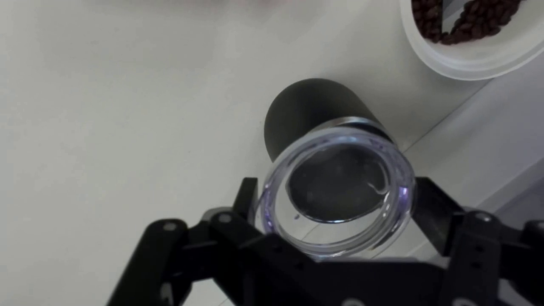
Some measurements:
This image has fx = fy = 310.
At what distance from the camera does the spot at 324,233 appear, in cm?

Roughly 38.2 centimeters

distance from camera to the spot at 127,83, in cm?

Roughly 26.5 centimeters

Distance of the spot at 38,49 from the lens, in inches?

Roughly 9.6 inches

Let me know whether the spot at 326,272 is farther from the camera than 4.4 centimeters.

Yes

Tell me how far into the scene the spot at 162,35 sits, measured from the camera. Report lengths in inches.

Roughly 9.9 inches

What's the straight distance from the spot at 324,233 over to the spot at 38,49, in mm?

Roughly 334 millimeters

